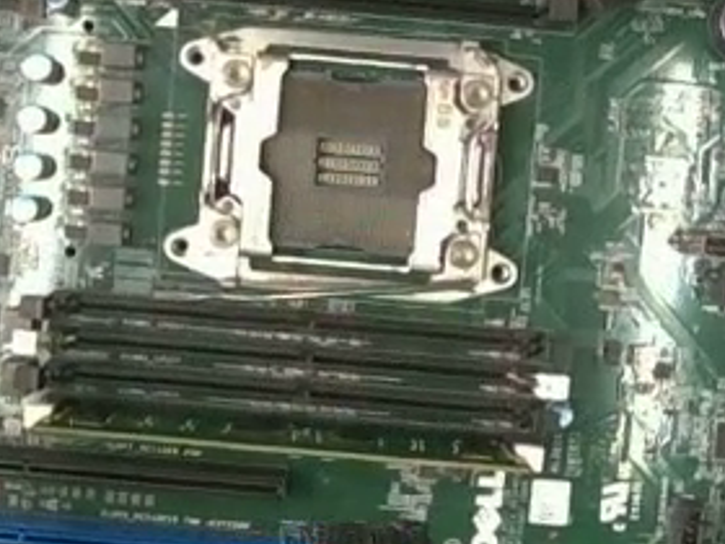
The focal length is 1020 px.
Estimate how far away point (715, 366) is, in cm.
30.1
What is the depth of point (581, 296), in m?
0.301
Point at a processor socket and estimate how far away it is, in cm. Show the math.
Location: (350, 146)
Opposite edges: (204, 153), (493, 174)
Size in pixels = √((493 − 204)² + (174 − 153)²) = 290 px
True size ≈ 8.4 cm
Depth = focal length × true size / size in pixels = 1020 × 8.4 / 290 = 29.5 cm
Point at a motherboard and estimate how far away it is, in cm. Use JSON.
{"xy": [275, 216], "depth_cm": 29.8}
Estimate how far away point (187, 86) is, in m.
0.300
